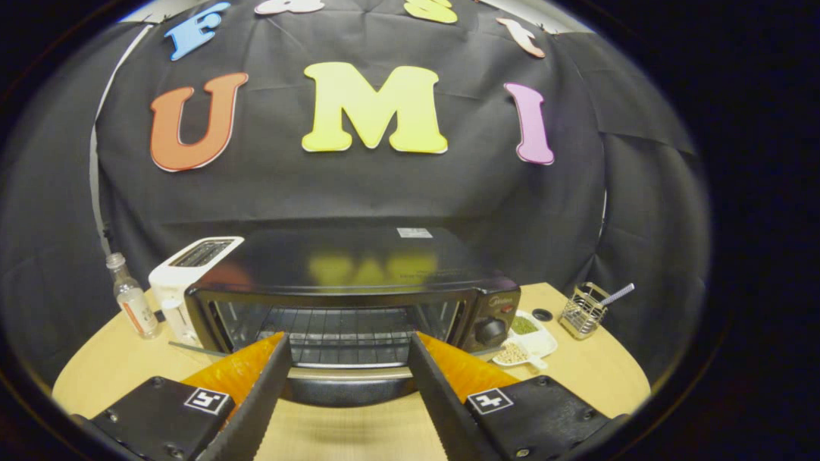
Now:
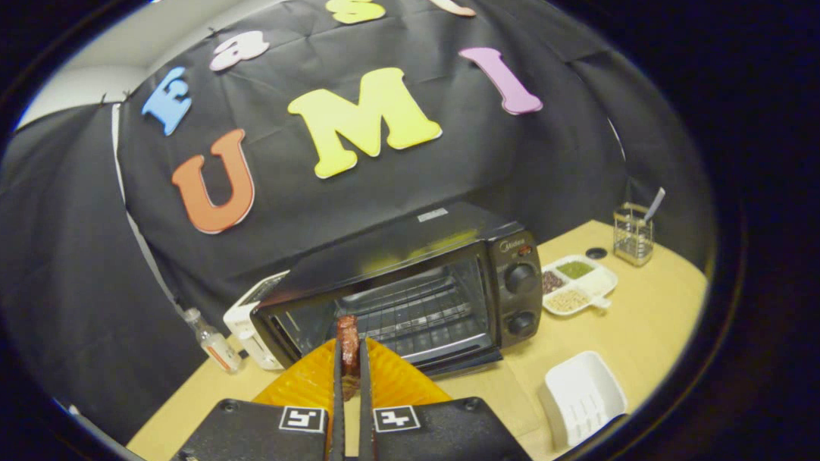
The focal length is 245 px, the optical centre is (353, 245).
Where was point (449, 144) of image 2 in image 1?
[449, 164]
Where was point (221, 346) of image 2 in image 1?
[139, 305]
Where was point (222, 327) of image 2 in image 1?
[144, 282]
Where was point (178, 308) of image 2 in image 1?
[104, 244]
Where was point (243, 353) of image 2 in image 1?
[159, 316]
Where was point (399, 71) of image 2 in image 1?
[435, 77]
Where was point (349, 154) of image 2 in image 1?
[345, 136]
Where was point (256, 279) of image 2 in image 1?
[197, 235]
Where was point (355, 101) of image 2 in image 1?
[376, 88]
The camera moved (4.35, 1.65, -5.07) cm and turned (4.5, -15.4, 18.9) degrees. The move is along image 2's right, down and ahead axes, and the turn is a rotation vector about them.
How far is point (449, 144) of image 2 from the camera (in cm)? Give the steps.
Match in image 1: (449, 164)
Lens distortion: too large to triangulate
Estimated depth ~ 53.2 cm
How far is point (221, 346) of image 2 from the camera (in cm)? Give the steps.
Match in image 1: (139, 305)
Lens distortion: too large to triangulate
Estimated depth ~ 41.4 cm
